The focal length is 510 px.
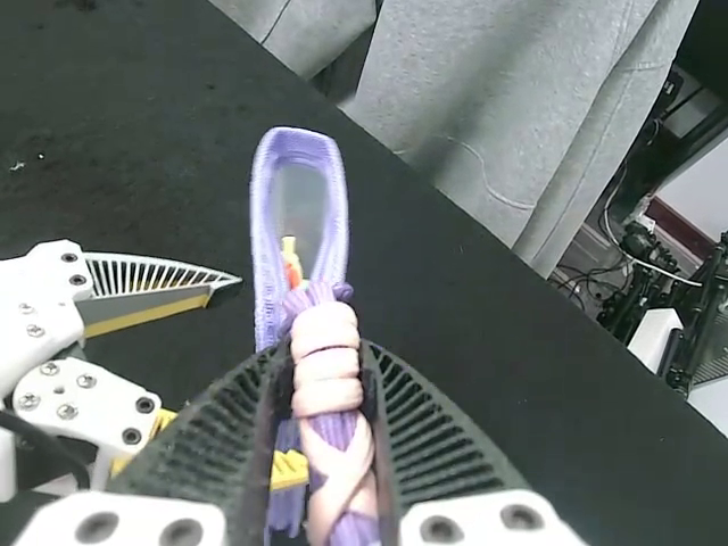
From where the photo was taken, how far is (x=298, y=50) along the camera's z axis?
2.033 ft

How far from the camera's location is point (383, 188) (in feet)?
1.556

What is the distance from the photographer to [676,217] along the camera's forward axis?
1546 mm

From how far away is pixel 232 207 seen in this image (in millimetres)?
428

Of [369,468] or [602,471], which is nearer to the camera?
[369,468]

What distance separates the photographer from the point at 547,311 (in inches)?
17.95

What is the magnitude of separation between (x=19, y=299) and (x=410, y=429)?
162 mm

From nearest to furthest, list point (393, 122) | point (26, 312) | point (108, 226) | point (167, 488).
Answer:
point (167, 488)
point (26, 312)
point (108, 226)
point (393, 122)

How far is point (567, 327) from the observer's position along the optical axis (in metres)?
0.454

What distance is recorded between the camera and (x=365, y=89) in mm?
591

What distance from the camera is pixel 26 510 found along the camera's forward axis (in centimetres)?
29.7

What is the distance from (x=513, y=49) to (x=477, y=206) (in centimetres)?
16.8

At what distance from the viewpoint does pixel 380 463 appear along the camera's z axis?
0.328 feet

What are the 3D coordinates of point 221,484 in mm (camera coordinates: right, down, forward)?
(-25, 34, 84)

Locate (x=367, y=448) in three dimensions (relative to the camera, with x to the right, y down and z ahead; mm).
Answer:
(-1, 38, 111)

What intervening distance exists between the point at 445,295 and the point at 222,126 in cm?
25.0

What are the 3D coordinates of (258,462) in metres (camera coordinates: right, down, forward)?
(-0.021, 0.035, 0.095)

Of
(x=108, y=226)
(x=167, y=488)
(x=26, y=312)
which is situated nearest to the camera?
(x=167, y=488)

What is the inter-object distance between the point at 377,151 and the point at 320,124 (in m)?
0.060

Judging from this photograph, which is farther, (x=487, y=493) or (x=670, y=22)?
(x=670, y=22)

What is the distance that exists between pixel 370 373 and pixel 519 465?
0.310m

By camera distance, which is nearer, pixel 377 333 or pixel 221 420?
pixel 221 420

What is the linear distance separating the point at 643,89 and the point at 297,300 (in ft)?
1.528
